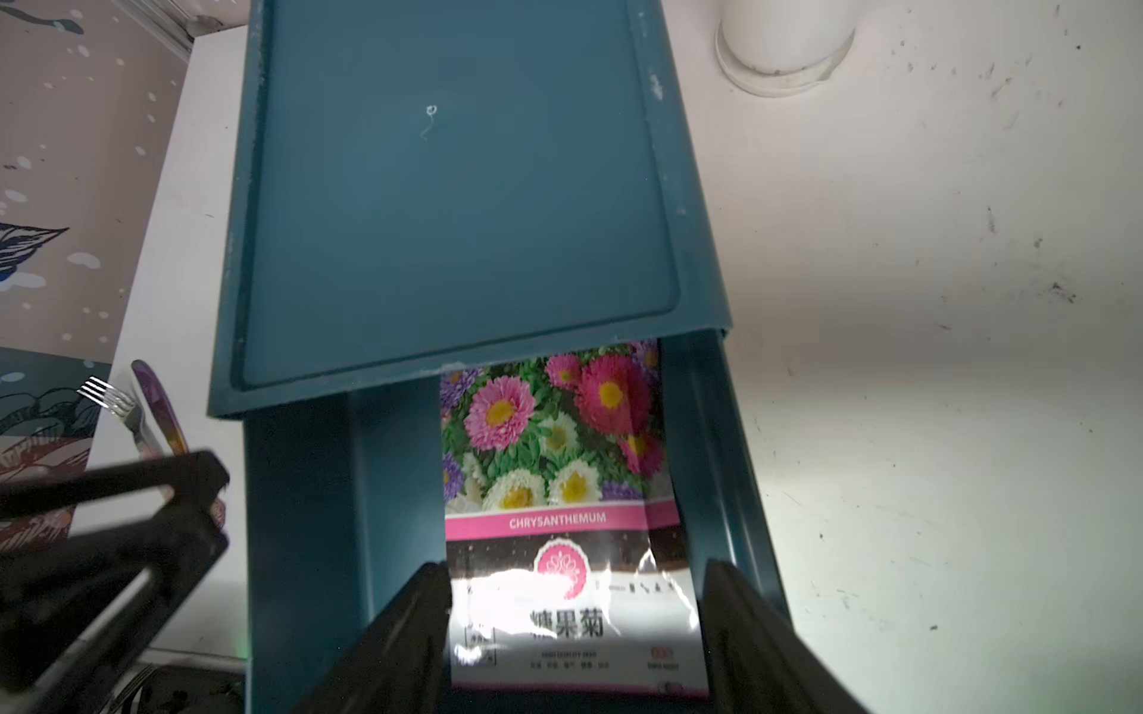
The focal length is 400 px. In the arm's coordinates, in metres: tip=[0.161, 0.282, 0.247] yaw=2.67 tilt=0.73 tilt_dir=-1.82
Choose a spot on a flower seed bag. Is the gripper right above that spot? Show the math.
Flower seed bag: pixel (556, 494)
Going straight down, the gripper lands at: (608, 530)
Gap right in the picture ≈ -0.022 m
Gap up in the picture ≈ 0.013 m
Picture right, in the arm's axes = (cos(yaw), sin(yaw)) = (cos(2.67), sin(2.67)) = (-0.891, 0.454)
Picture up, in the arm's axes = (-sin(yaw), cos(yaw)) = (-0.454, -0.891)
Move = gap right × picture right + gap up × picture up = -0.022 × (-0.891, 0.454) + 0.013 × (-0.454, -0.891) = (0.014, -0.022) m
Target = tip + move = (0.161, 0.282) + (0.014, -0.022) = (0.175, 0.260) m
Distance to move = √(0.014² + (-0.022)²) = 0.026 m
Lined up (within 0.02 m)? 0.026 ≥ 0.02, so no
